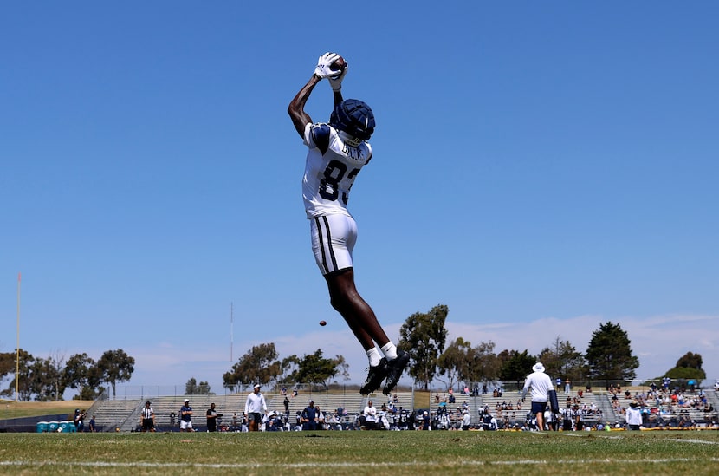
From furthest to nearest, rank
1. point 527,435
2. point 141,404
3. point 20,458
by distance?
1. point 141,404
2. point 527,435
3. point 20,458

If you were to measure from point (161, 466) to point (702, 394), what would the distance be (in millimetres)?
51479

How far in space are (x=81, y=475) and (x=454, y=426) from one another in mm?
41382

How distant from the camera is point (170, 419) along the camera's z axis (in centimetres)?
5644

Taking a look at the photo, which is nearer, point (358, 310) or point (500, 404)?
point (358, 310)

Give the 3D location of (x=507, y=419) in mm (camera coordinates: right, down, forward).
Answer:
(8646, 10599, 44969)

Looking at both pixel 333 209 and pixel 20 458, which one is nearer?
pixel 20 458

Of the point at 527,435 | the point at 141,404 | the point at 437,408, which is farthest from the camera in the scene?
the point at 141,404

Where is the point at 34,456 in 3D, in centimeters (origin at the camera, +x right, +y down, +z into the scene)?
(-245, 165, 580)

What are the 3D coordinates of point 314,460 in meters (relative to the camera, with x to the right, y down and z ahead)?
(-0.31, 1.53, 5.29)

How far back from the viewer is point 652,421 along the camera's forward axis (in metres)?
42.8

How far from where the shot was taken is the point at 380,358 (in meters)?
8.40

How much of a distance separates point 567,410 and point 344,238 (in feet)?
109

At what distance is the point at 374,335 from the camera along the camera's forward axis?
8258mm

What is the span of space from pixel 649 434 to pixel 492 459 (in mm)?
8599

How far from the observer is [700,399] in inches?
1939

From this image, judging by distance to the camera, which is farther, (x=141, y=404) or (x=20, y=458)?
(x=141, y=404)

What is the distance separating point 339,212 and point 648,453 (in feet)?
13.2

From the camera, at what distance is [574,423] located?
3975 cm

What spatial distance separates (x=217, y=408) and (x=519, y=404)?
70.7 feet

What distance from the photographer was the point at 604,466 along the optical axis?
4.93 metres

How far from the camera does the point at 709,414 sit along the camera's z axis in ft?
150

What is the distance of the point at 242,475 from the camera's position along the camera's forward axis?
4.40 m
